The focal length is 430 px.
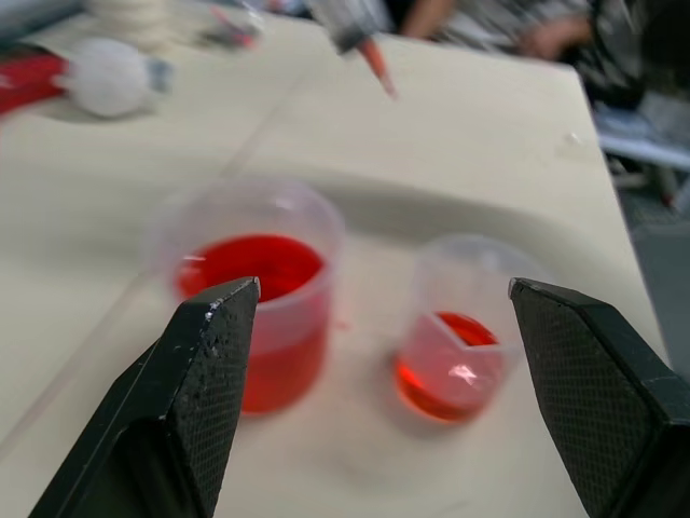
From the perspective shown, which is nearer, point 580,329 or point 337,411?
point 580,329

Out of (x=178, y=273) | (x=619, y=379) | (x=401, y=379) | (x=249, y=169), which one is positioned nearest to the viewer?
(x=619, y=379)

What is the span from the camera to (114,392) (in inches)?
2.38

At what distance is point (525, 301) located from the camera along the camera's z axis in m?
0.097

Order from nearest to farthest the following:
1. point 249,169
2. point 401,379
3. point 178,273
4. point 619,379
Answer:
point 619,379, point 178,273, point 401,379, point 249,169

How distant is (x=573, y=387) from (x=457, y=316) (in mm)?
184

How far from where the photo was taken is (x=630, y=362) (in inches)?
2.51

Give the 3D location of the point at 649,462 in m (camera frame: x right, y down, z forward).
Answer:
(0.042, 0.028, 0.058)

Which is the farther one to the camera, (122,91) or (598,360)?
(122,91)

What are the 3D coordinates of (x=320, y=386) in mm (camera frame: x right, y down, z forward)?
(-14, 76, 257)

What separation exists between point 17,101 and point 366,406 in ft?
1.506

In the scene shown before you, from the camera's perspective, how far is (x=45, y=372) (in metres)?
0.249

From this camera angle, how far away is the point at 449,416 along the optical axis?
9.52 inches

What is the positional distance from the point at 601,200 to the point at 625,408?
43.7 cm

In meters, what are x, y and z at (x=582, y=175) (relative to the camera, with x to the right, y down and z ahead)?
(0.259, -0.093, 0.460)

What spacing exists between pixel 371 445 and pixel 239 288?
18.2 centimetres

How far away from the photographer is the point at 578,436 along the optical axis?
7.4 centimetres

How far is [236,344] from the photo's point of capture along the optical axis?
0.085 m

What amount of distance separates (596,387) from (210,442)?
0.063 meters

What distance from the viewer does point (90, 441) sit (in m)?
0.055

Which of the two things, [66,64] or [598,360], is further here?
[66,64]

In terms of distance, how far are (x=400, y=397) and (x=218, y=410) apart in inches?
7.92

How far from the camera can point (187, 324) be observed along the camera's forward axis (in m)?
0.071
